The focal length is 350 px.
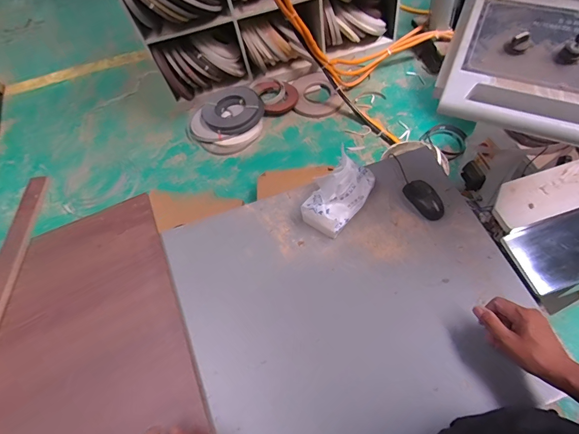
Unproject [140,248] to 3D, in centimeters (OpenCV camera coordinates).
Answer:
(-33.2, 7.3, 82.8)

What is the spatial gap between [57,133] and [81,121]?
0.156 metres

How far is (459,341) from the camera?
643mm

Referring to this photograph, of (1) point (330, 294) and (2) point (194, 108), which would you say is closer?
(1) point (330, 294)

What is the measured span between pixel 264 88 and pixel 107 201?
3.740 ft

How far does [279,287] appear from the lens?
73.4cm

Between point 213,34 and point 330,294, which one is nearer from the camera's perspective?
point 330,294

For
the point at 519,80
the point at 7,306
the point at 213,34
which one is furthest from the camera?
the point at 213,34

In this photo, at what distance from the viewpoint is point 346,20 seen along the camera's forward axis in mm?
2076

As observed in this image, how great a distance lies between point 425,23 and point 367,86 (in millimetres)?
503

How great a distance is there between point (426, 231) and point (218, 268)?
458 mm

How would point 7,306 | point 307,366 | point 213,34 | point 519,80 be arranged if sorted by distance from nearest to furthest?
point 519,80
point 307,366
point 7,306
point 213,34

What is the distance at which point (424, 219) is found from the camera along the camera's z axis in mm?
767

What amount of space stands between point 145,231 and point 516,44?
2.643ft

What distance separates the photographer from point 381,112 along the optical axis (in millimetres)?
2058

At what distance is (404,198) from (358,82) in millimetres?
1595

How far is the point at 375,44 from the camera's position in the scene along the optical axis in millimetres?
2160

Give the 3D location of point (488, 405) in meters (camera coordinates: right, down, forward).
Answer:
(0.336, 0.318, 0.574)

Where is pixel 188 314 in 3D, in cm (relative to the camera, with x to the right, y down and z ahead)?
(-20.0, 19.7, 73.2)

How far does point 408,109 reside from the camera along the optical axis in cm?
201.6

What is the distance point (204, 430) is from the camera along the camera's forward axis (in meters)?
0.632

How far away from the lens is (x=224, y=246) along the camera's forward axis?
2.639 feet
